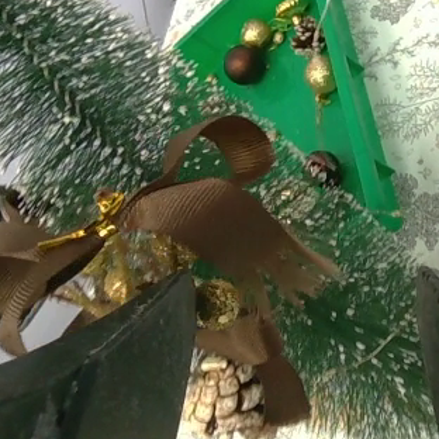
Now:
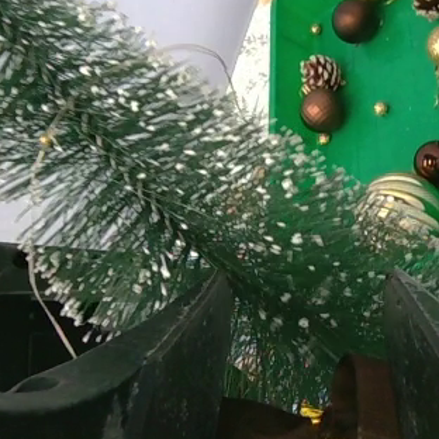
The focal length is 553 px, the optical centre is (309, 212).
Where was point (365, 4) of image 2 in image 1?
[251, 50]
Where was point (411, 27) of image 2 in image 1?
[293, 66]
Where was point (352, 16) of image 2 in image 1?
[241, 60]
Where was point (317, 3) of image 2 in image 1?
[210, 55]
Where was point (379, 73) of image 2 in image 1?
[269, 108]
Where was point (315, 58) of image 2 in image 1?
hidden
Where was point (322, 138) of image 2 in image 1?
hidden
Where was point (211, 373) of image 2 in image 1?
on the gripper
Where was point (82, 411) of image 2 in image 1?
on the gripper
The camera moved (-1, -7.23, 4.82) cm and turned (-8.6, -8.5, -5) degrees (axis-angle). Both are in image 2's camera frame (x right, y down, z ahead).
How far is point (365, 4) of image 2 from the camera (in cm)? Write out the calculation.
Match in image 1: (251, 50)
Lens distortion: small
Without the rotation = (251, 50) rotated by (8.6, 8.5, 5) degrees = (351, -46)
Shift in y = -46 - 4 = -50 px
Pixels from centre = -46 - 212 = -258 px
Depth = (focal length * move down - pixels from centre * move ahead) / shift = (553 * (-7.23) - (-258) * 4.82) / (-50) = (-3998.19 - (-1243.56)) / (-50) = -2754.63 / (-50) = 55.1 cm
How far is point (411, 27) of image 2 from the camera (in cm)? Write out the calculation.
Match in image 1: (293, 66)
Lens distortion: small
Without the rotation = (293, 66) rotated by (8.6, 8.5, 5) degrees = (394, -26)
Shift in y = -26 - 27 = -53 px
Pixels from centre = -26 - 212 = -238 px
Depth = (focal length * move down - pixels from centre * move ahead) / shift = (553 * (-7.23) - (-238) * 4.82) / (-53) = (-3998.19 - (-1147.16)) / (-53) = -2851.03 / (-53) = 53.8 cm
